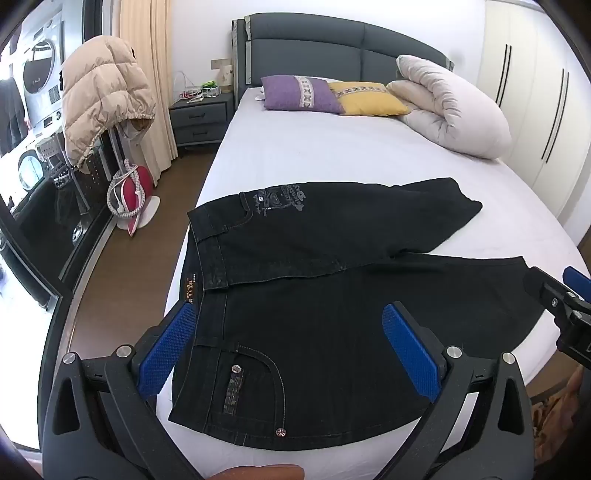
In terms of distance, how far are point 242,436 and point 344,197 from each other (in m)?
0.439

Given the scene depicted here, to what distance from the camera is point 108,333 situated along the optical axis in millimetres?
775

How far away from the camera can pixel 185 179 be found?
162.0 cm

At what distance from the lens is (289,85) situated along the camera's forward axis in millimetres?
1133

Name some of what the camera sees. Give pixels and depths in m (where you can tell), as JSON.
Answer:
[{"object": "nightstand", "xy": [200, 118], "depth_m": 1.582}, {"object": "floor", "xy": [166, 212], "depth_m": 1.354}, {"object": "beige puffer jacket", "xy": [103, 96]}, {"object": "white bed", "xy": [332, 155], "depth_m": 0.696}]

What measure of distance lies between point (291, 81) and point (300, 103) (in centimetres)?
21.5

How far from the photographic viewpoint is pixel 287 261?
0.363 m

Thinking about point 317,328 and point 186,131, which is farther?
point 186,131

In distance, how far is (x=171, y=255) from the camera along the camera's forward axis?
1.123m

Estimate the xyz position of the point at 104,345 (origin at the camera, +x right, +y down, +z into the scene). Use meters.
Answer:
(-0.867, 0.488, 0.730)

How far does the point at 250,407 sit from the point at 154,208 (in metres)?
1.474

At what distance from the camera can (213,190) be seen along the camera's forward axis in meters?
0.517

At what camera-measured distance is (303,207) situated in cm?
42.8

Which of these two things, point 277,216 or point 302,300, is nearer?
point 302,300

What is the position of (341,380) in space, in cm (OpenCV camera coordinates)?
(6.2, 17.3, 24.4)

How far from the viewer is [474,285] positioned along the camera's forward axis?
354mm

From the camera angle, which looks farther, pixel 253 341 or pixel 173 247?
pixel 173 247

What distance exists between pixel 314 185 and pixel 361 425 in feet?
1.424
